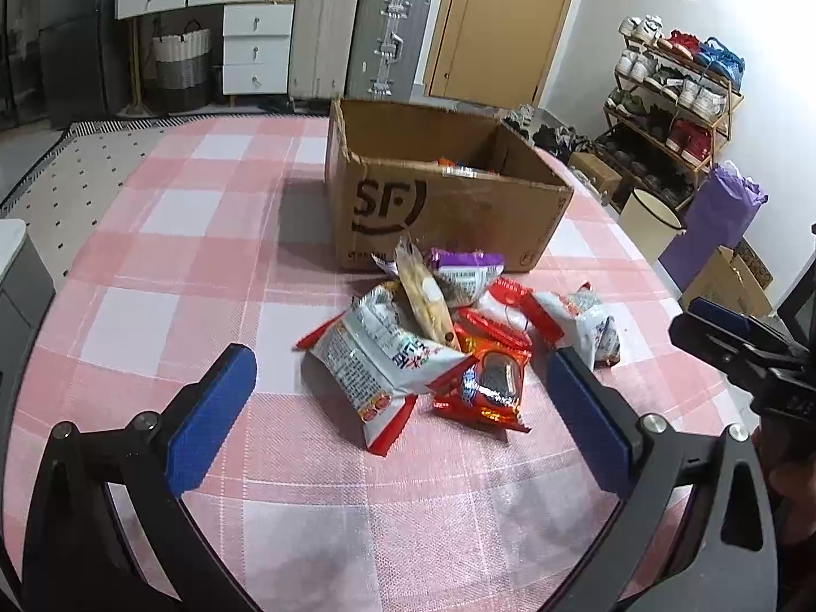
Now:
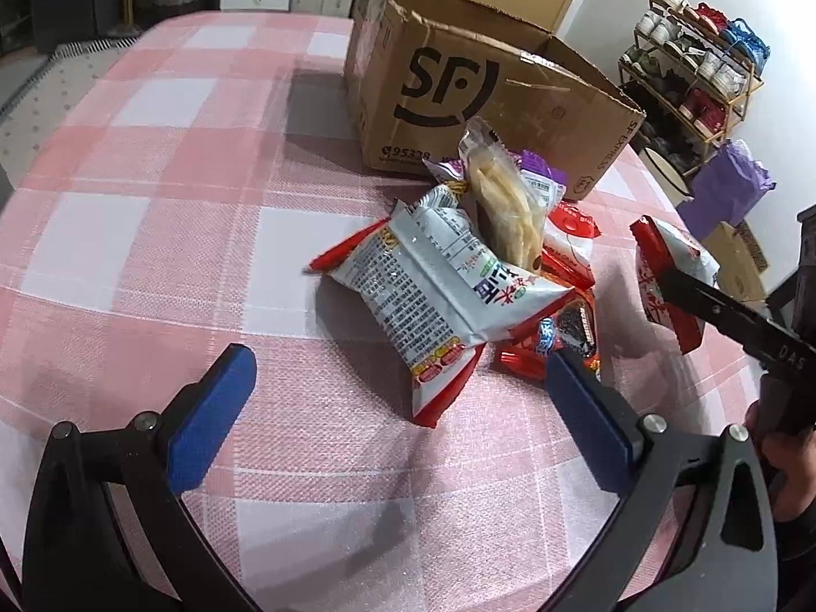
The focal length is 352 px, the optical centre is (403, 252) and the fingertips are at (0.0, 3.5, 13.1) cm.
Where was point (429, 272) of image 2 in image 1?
[364, 349]
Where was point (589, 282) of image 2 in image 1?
[526, 343]
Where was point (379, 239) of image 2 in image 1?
[336, 327]
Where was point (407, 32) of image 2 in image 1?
[350, 170]
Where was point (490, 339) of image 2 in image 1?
[415, 392]
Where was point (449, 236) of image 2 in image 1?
[376, 325]
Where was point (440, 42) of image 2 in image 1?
[376, 173]
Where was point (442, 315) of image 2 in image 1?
[373, 376]
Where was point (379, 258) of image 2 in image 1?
[335, 340]
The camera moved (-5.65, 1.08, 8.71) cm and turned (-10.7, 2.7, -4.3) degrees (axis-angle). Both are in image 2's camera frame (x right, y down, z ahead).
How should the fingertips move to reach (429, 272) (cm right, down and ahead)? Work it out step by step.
In image 1: (364, 349)
Lens distortion: small
With the camera's turn undone = (364, 349) rotated by (10.7, -2.7, 4.3) degrees = (344, 278)
Disparity in x = 344 - 429 = -85 px
Pixels from centre = 344 - 403 = -59 px
Depth = (focal length * move right - pixels from centre * move ahead) / disparity = (352 * (-5.65) - (-59) * 8.71) / (-85) = (-1988.8 - (-513.89)) / (-85) = -1474.91 / (-85) = 17.4 cm
Right of the camera = (x - centre x) * depth / focal length = (429 - 403) * 17.4 / 352 = 1.3 cm
Down from the camera = (y - centre y) * depth / focal length = (272 - 252) * 17.4 / 352 = 1.0 cm
Offset = (right, down, depth) - fingertips = (1.3, 1.0, 17.4) - (0.0, 3.5, 13.1) = (1.3, -2.5, 4.3) cm
Between the fingers? no
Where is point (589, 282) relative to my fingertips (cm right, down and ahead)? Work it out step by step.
In image 1: (526, 343)
Lens distortion: too large to triangulate
Depth ≈ 26.4 cm
Right of the camera ≈ 15.6 cm
Down from the camera ≈ 2.5 cm
Offset = (right, down, depth) - fingertips = (15.6, 2.5, 26.4) - (0.0, 3.5, 13.1) = (15.6, -1.0, 13.3) cm
Between the fingers? no
